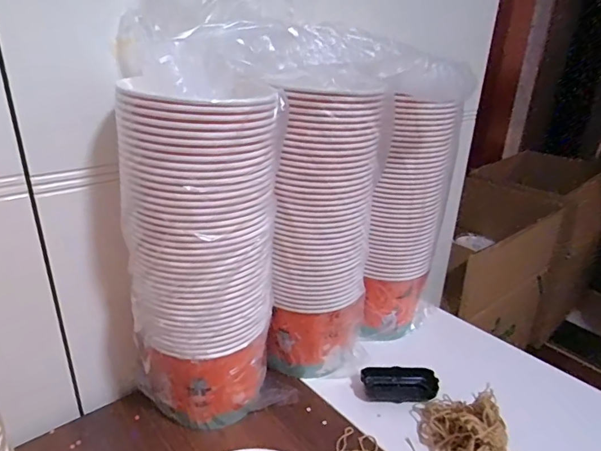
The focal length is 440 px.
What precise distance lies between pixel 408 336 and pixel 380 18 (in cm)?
75.7

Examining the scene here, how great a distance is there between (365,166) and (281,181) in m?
0.11

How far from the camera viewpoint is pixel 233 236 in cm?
46.0

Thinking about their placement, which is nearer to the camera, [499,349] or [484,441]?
[484,441]

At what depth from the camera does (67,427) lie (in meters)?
0.58

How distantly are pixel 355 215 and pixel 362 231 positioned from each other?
4.3 cm

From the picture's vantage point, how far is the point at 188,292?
47.8cm

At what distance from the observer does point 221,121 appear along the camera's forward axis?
1.337 feet

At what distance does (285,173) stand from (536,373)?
0.59 meters

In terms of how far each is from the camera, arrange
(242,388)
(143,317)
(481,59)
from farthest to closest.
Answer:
1. (481,59)
2. (242,388)
3. (143,317)

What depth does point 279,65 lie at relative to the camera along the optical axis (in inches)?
17.41

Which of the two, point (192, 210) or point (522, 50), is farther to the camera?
point (522, 50)

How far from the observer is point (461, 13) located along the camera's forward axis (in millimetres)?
931

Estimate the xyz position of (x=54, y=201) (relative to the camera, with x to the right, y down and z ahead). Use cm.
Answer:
(-28.2, -2.7, 50.6)

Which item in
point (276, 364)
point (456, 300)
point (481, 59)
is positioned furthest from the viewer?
point (456, 300)

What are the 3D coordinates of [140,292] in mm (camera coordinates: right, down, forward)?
(-179, 75, 492)

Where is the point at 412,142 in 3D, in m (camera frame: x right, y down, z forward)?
(0.155, -0.115, 0.603)

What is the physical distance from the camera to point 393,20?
1.06m

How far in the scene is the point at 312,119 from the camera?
49.5 cm

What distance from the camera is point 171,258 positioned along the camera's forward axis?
46.3cm

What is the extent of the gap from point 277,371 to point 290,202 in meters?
0.29

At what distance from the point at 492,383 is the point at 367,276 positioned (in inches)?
14.98
